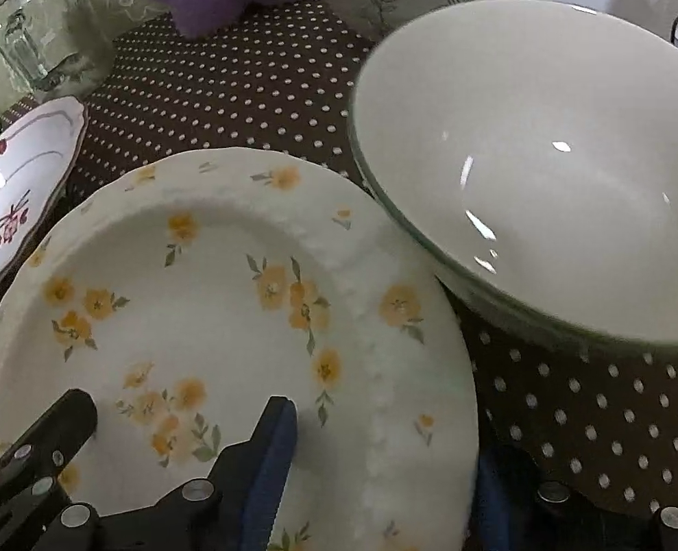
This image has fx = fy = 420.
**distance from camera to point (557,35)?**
11.2 centimeters

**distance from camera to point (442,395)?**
9.3 centimeters

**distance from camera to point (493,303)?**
6.9 centimeters

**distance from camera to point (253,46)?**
25.4 centimeters

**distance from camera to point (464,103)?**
12.0 centimeters

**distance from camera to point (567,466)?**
10.7 centimeters

